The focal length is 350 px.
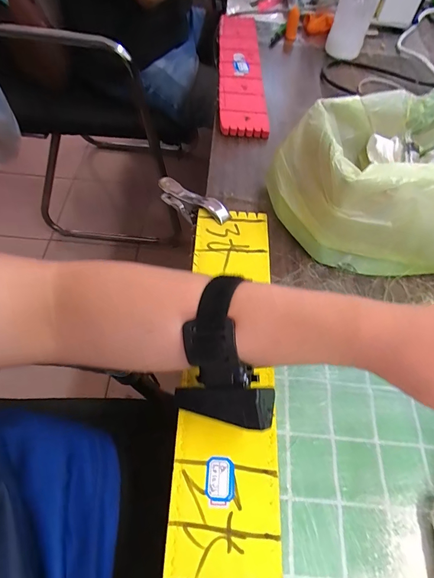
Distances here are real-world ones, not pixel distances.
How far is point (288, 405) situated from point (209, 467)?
0.281 feet

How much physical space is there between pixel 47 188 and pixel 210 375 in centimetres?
107.7

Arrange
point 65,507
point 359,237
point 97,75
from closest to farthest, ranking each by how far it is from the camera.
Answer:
point 65,507
point 359,237
point 97,75

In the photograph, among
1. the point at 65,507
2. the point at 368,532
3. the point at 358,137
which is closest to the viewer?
the point at 368,532

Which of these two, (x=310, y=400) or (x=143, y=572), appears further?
(x=143, y=572)

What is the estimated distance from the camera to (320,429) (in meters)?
0.301

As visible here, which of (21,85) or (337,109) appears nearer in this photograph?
(337,109)

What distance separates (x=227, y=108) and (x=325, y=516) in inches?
20.05

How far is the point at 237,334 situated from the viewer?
0.745ft

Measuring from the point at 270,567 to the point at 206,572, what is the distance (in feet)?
0.144

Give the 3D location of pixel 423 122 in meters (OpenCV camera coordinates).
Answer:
(0.229, -0.185, 0.391)

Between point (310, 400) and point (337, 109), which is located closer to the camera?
point (310, 400)

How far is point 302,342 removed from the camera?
0.717 feet

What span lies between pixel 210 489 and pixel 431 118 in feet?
1.425

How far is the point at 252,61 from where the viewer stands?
0.590 meters

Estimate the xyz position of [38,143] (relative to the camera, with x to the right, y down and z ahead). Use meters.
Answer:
(-0.622, -0.506, 1.228)

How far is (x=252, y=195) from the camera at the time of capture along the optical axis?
44.1cm

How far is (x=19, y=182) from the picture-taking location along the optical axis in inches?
54.82

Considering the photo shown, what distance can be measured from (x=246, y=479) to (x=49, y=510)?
17.5 cm

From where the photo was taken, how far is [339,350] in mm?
213

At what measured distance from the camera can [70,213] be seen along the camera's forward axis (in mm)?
1497

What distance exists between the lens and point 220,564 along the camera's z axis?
0.785 feet

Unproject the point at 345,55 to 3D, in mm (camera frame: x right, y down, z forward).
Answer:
(232, -422, 635)
